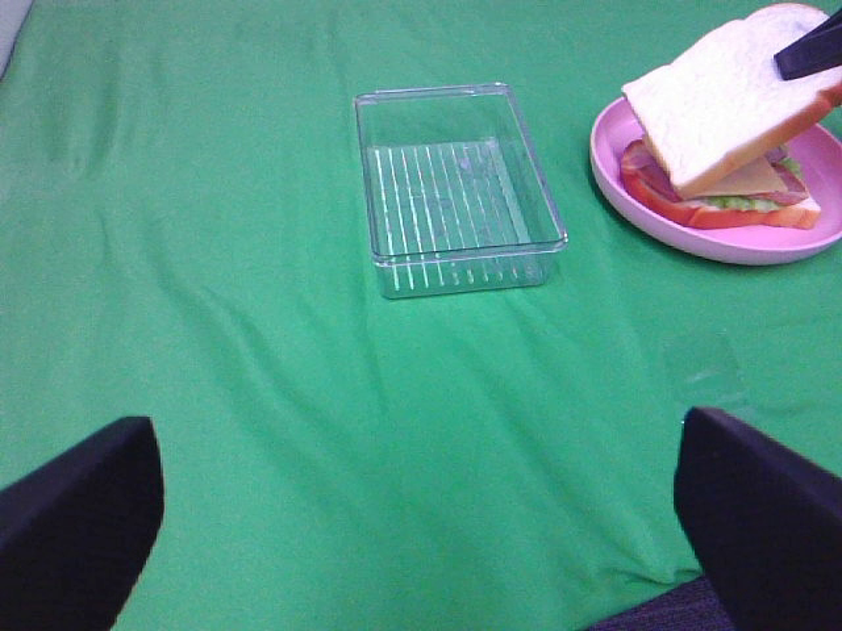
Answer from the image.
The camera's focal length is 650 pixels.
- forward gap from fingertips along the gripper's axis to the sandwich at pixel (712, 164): 0.367 m
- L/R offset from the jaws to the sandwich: 0.217 m to the right
